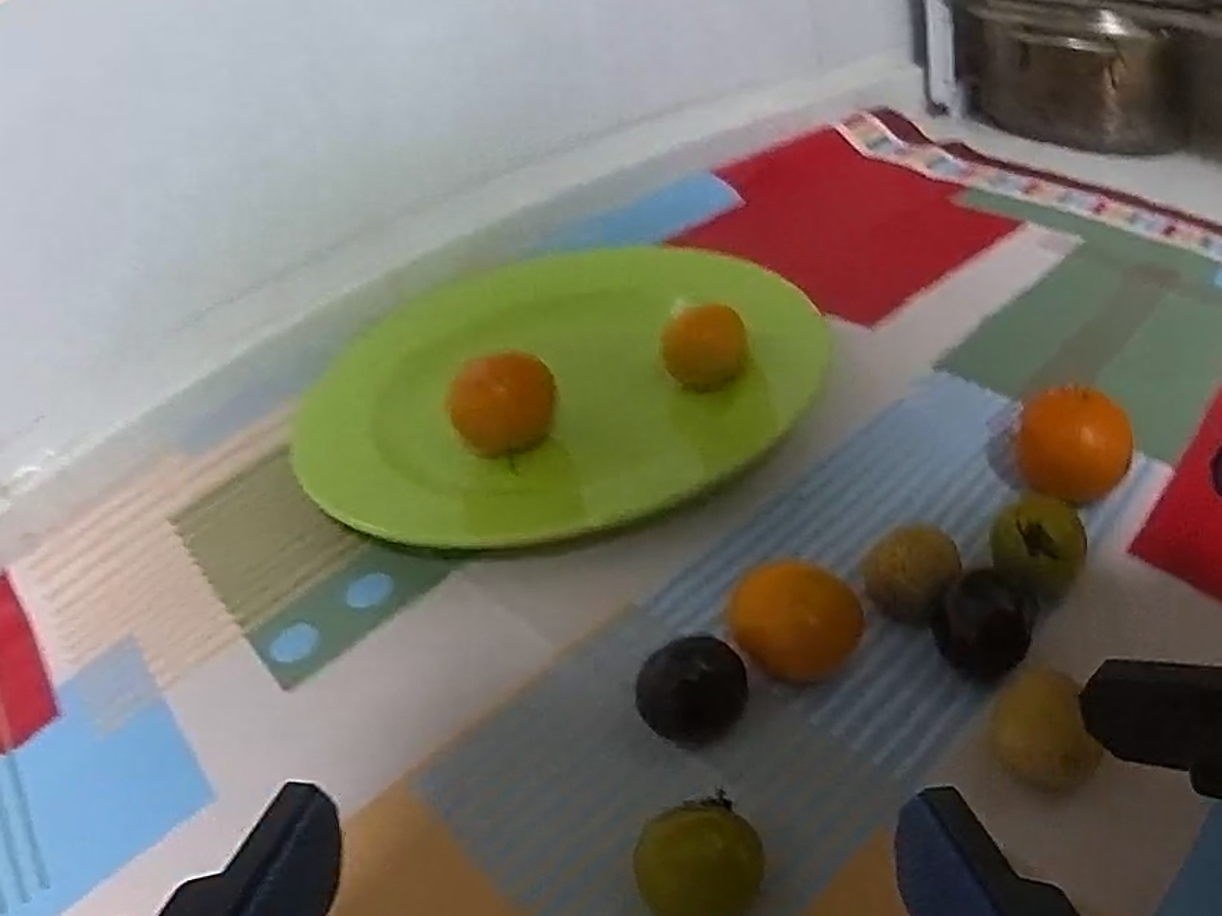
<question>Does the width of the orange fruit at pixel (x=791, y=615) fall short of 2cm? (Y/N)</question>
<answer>N.</answer>
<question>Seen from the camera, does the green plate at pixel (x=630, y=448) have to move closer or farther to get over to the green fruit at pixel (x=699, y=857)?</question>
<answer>Closer.</answer>
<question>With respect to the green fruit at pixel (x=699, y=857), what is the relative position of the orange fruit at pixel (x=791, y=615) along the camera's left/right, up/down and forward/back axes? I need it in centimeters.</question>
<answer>2.6cm right / 4.8cm up / 4.1cm forward.</answer>
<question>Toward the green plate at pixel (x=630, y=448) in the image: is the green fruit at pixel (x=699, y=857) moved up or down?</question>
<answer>Up.</answer>
